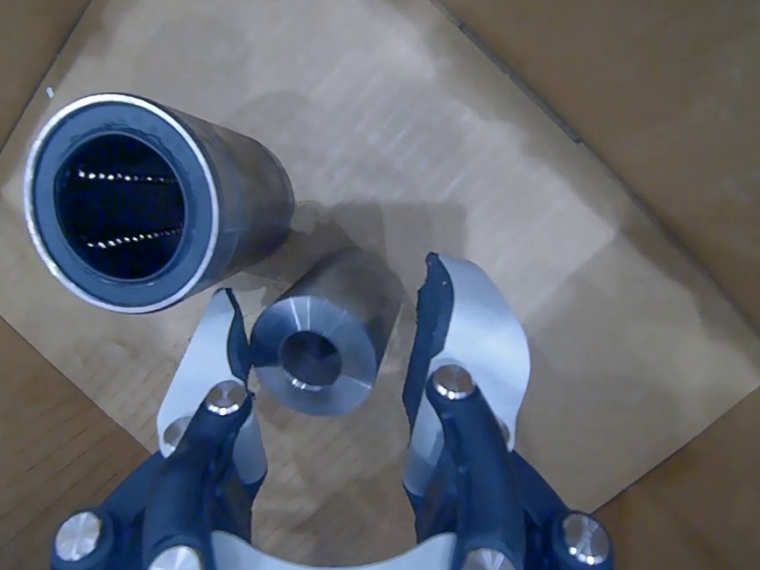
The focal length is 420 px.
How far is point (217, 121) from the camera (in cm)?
15.6
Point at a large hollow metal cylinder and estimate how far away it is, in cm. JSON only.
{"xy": [103, 168], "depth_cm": 10.5}
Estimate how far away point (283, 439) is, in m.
0.180
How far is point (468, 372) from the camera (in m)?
0.082
